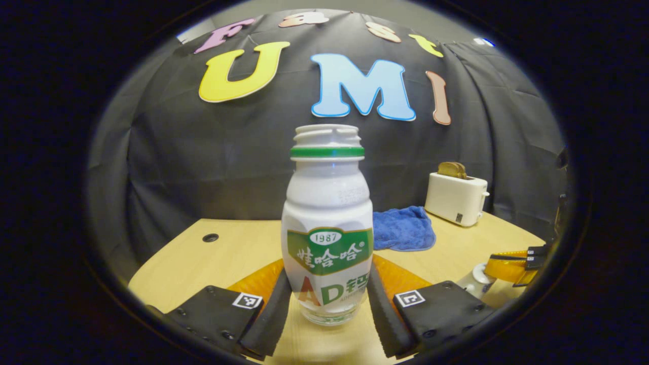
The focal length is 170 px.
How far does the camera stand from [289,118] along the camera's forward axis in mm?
446

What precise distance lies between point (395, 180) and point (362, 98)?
1.142 feet

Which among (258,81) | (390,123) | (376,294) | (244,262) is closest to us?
(376,294)

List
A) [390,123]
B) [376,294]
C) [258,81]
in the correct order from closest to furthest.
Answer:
[376,294], [258,81], [390,123]

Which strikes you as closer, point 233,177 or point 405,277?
point 405,277

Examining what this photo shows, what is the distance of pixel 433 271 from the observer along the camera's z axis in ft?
0.77

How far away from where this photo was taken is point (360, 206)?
0.272ft

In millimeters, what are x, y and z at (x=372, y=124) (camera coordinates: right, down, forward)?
(157, -229, 491)

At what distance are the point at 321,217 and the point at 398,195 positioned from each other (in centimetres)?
56.5

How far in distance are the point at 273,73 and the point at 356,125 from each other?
0.35 m

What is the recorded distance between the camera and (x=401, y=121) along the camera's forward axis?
500mm

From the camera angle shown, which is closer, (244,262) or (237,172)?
(244,262)

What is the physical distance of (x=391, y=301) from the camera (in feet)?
0.21

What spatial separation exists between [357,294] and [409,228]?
37.1 centimetres

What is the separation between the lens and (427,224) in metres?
0.40

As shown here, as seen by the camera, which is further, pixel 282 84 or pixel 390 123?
pixel 390 123

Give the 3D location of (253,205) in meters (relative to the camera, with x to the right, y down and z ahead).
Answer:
(-0.242, 0.078, 0.505)

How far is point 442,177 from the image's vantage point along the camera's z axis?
1.528ft

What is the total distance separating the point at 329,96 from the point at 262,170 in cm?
34.0

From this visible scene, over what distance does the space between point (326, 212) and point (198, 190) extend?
1.949 ft

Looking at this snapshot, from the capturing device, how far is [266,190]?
49.4cm

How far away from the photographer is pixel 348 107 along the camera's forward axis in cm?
45.8

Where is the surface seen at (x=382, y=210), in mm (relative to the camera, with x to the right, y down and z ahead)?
(212, 107, 569)
